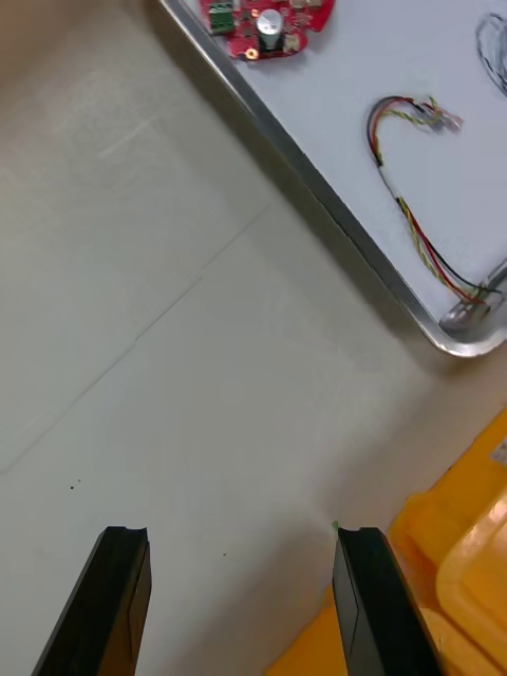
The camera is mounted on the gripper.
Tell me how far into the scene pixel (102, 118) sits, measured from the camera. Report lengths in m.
Looks like 0.260 m.
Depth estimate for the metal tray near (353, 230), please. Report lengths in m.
About 0.268 m from the camera.
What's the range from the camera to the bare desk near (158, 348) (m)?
Maybe 0.269 m.
